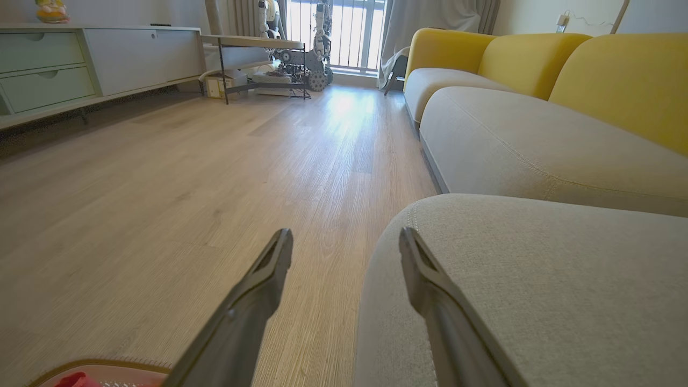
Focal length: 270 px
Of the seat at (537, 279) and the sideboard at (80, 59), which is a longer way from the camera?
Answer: Probably the sideboard.
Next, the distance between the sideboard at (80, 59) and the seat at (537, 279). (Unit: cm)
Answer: I get 192.1cm.
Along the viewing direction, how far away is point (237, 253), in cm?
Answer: I'd say 70.0cm.
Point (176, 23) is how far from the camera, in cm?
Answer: Depth: 229.6cm.
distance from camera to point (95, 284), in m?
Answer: Close to 0.580m.
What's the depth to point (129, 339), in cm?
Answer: I'd estimate 47.9cm.
